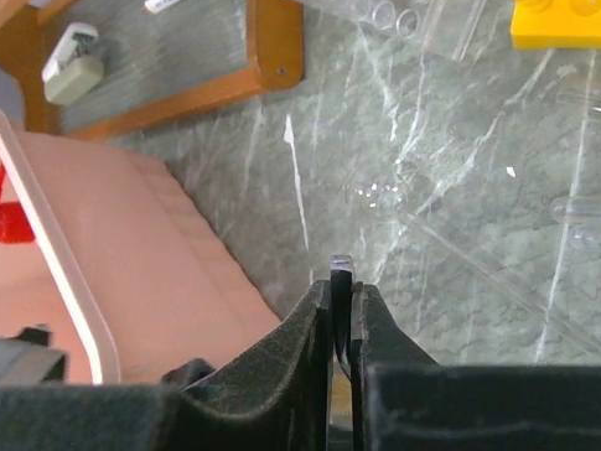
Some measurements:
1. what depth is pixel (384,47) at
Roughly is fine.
I'd say 33 cm.
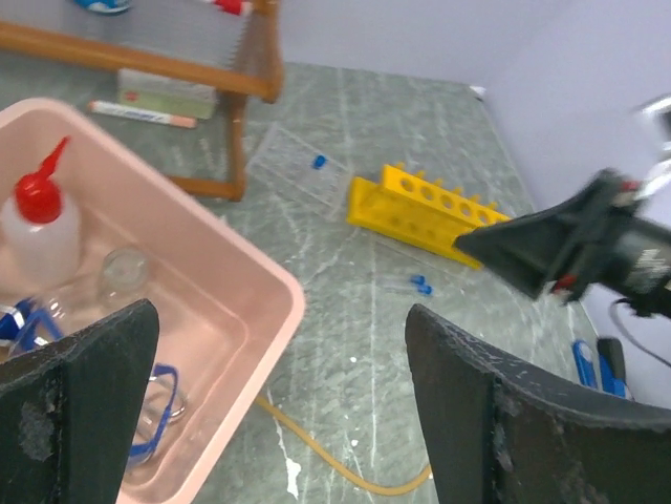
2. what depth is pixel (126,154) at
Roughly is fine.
I'd say 37 cm.
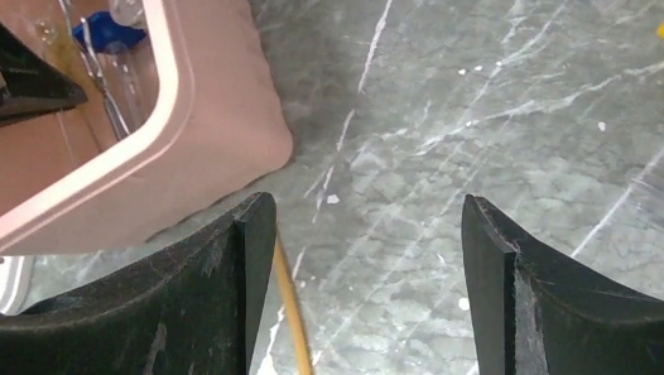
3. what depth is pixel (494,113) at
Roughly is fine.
I'd say 33 cm.
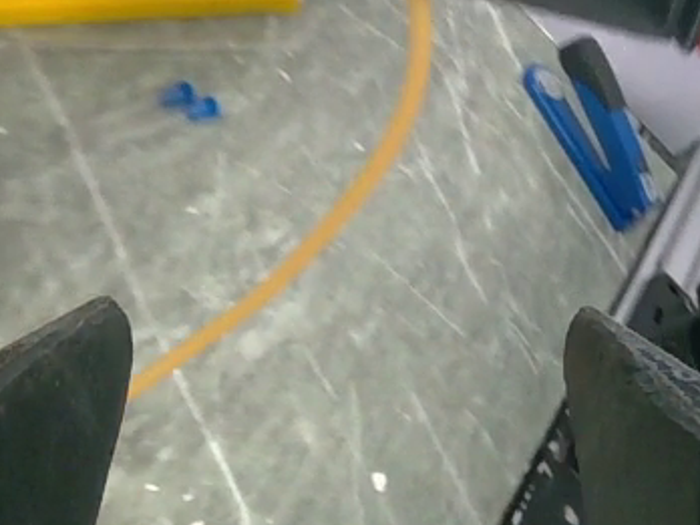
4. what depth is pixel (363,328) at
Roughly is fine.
I'd say 52 cm.
